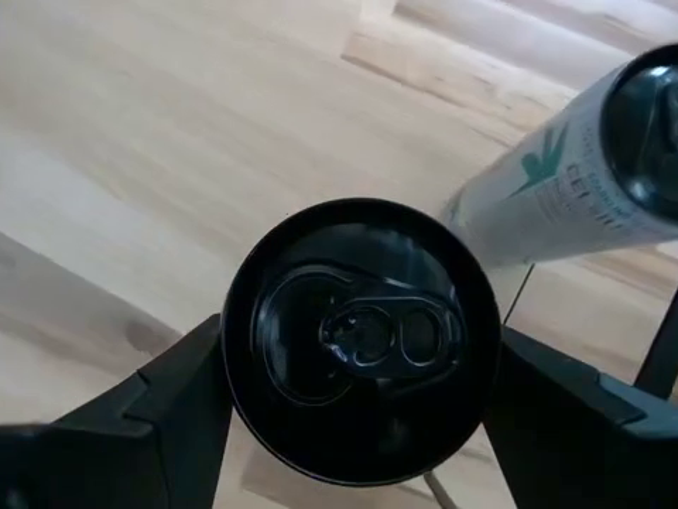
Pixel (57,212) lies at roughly 0.275 metres from the camera.
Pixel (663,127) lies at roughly 0.137 metres from the camera.
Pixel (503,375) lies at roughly 0.088 metres from the camera.
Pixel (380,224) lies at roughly 0.097 metres from the camera.
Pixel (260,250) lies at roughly 0.092 metres from the camera.
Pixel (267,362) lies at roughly 0.090 metres from the camera.
